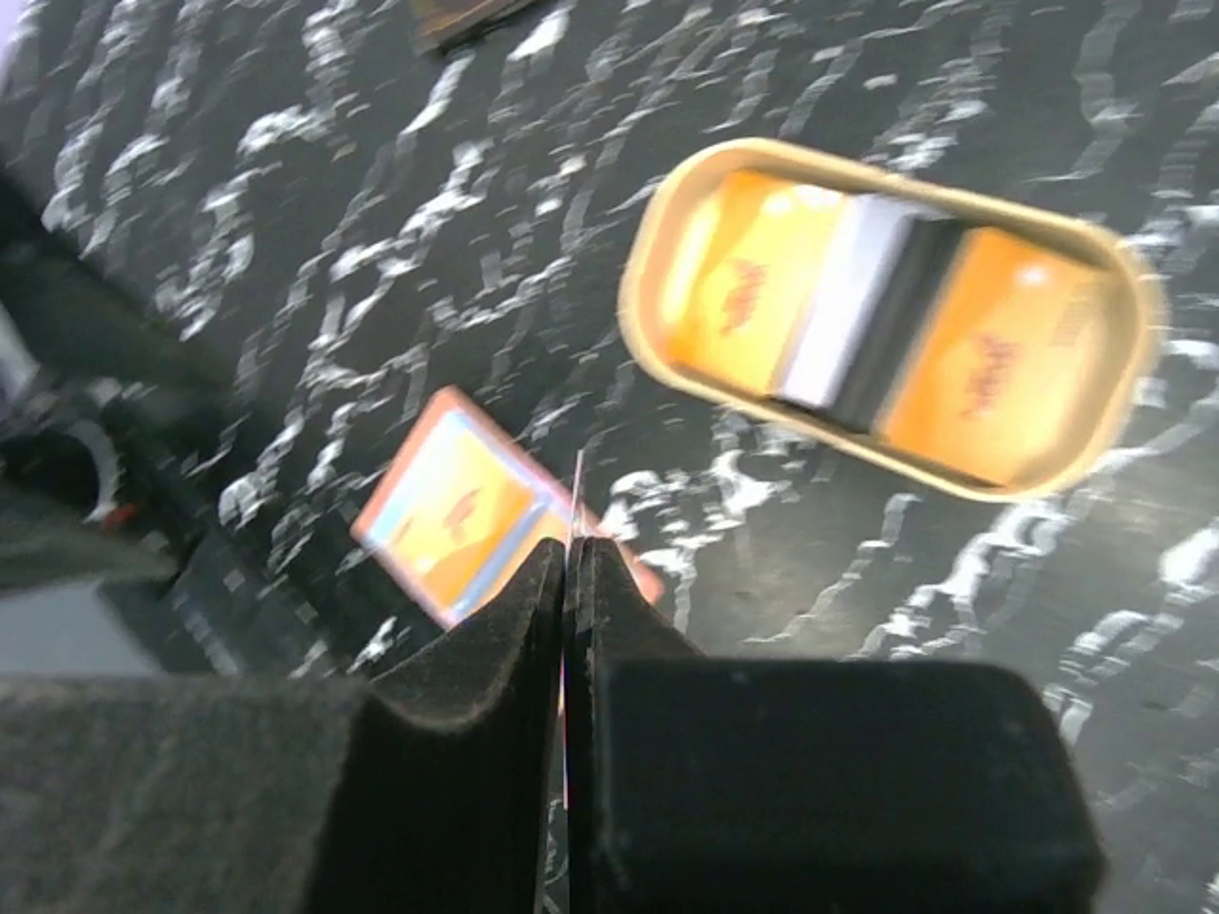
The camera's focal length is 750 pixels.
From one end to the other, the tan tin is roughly 195 millimetres.
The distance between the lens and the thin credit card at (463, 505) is 398 millimetres.
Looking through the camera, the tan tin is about 320 millimetres away.
